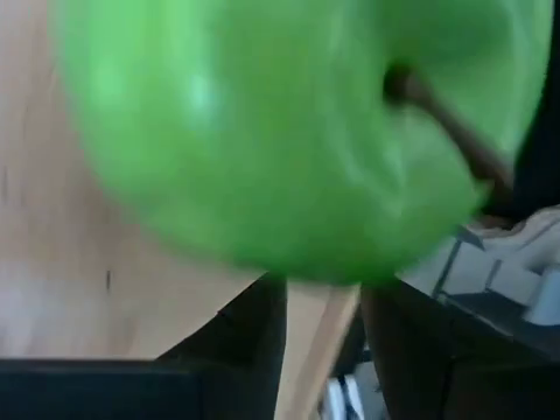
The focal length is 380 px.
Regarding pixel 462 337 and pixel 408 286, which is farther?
pixel 408 286

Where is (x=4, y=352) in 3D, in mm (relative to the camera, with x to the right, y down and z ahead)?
(-72, 37, 100)

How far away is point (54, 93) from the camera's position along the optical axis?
0.086m

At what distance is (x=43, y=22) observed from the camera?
0.080 metres

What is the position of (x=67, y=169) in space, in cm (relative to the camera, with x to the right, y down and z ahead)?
(-5.1, -1.0, 9.3)

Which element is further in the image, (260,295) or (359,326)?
(359,326)

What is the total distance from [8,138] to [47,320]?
4.9cm

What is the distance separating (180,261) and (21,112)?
0.187 ft

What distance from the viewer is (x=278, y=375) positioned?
0.088 metres

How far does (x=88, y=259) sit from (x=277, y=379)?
6.0 centimetres

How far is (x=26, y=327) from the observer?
0.101m

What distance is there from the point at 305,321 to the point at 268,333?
95 mm

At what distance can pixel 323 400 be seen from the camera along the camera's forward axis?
0.183 metres

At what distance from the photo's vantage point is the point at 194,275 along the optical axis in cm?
12.3

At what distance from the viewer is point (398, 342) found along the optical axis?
79 mm

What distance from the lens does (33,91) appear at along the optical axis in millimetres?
84

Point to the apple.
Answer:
(307, 193)

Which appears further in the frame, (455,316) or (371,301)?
(371,301)
